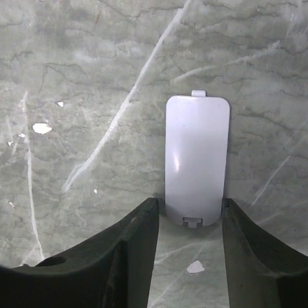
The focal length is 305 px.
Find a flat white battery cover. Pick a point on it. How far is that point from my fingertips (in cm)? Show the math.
Where the fingertips would meet: at (188, 202), depth: about 14.9 cm
Flat white battery cover: at (197, 156), depth: about 14.0 cm
Forward = object depth - fingertip depth = 14.0 - 14.9 = -0.9 cm
Right of the fingertips: about 0.4 cm
Down from the fingertips: about -2.2 cm
Straight-line distance = sqrt(forward^2 + right^2 + down^2) = sqrt((-0.9)^2 + 0.4^2 + (-2.2)^2) = 2.4 cm
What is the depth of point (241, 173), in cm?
14.6
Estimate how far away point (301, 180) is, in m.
0.147
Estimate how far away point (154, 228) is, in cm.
13.1
